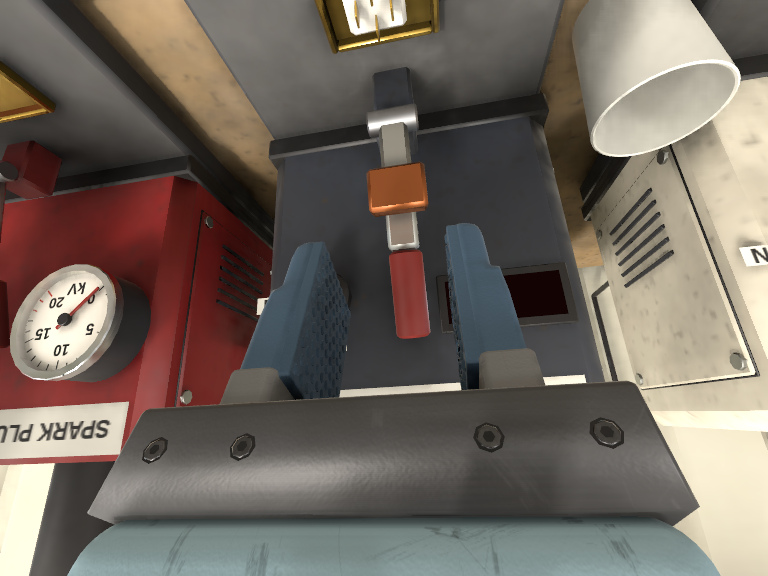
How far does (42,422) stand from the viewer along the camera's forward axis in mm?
237

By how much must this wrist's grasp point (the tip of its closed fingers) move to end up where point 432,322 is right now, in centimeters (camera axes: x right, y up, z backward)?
(2.5, -2.5, -8.2)

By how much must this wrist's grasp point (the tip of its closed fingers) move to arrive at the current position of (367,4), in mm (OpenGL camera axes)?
(-11, 125, -35)

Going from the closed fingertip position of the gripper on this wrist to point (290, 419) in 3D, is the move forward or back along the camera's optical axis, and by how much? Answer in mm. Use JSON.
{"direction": "back", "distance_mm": 64}

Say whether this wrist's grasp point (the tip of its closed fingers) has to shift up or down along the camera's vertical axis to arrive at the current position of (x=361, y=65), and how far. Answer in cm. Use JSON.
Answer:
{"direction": "up", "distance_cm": 13.4}

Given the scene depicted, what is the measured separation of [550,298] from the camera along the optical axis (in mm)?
203

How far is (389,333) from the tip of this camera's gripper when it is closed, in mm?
90

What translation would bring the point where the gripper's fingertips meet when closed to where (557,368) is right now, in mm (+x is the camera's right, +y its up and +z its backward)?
(89, -48, -62)

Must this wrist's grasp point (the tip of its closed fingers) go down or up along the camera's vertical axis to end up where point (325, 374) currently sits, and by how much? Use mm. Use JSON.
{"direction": "down", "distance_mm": 31}

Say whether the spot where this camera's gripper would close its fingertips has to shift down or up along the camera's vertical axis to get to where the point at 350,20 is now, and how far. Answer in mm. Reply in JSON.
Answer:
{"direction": "up", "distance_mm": 123}

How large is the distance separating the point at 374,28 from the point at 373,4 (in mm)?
11

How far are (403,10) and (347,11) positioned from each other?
0.086 feet

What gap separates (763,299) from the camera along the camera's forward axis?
0.19 m

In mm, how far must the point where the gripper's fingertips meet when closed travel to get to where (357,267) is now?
105

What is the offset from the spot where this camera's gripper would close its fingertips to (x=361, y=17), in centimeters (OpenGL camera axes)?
(-1.4, 12.3, -4.0)

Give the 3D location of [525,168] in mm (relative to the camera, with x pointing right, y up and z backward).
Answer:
(92, 78, -235)

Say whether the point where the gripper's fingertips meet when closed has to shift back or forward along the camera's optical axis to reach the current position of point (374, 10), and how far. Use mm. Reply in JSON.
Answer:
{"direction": "forward", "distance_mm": 38}

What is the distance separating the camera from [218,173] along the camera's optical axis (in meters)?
0.33

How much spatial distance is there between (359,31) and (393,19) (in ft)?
0.07

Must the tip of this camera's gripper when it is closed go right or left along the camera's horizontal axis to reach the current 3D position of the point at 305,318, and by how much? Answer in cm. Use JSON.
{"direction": "left", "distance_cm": 2.4}
